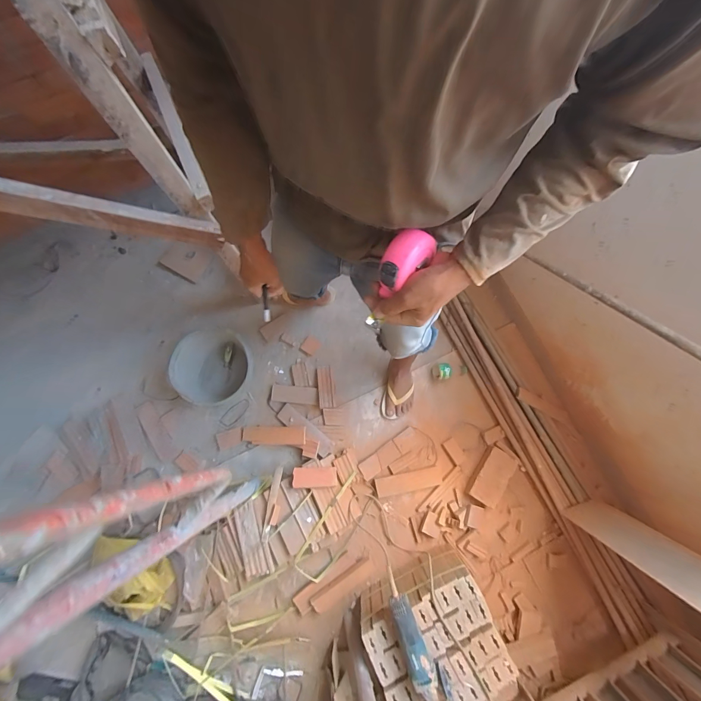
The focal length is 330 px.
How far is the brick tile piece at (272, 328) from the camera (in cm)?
130.2
